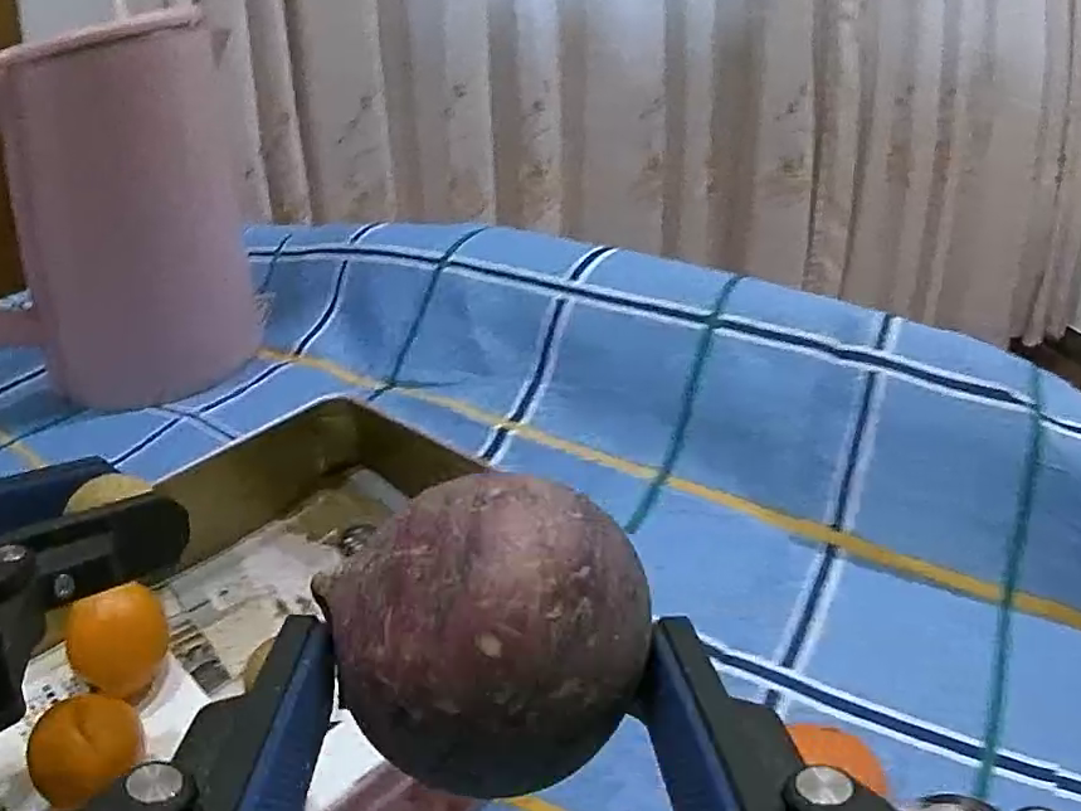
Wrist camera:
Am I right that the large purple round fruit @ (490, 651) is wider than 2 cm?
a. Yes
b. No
a. Yes

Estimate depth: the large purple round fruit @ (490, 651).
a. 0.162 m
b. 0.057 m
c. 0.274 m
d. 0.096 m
d. 0.096 m

